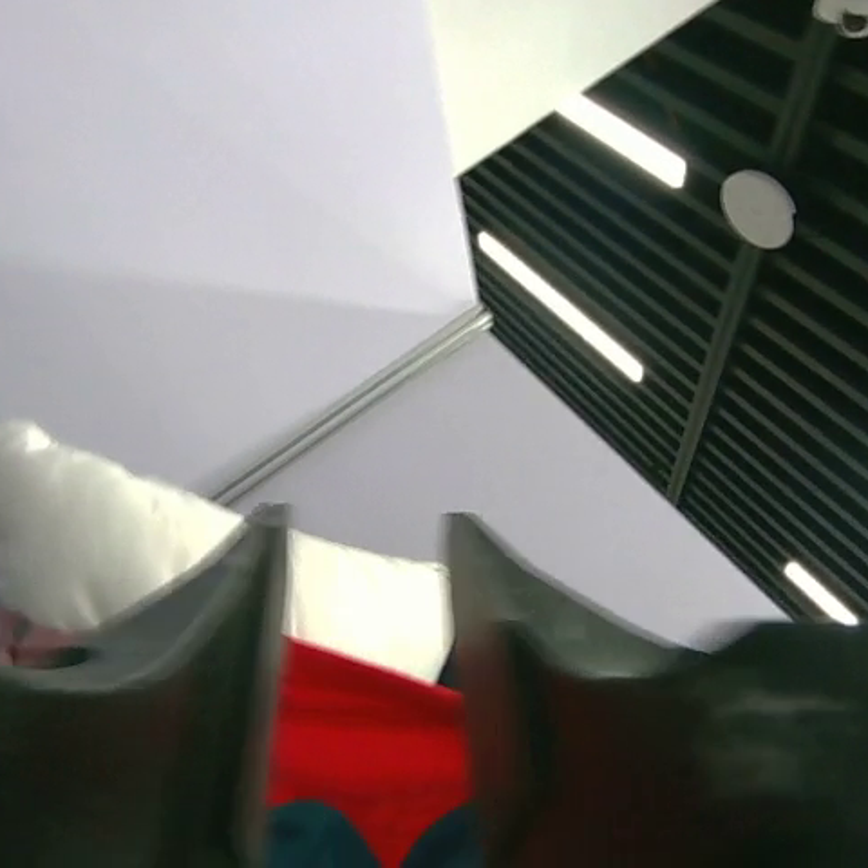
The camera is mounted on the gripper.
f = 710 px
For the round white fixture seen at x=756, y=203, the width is 0.21 m.
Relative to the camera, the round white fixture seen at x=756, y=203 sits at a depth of 1.72 m.
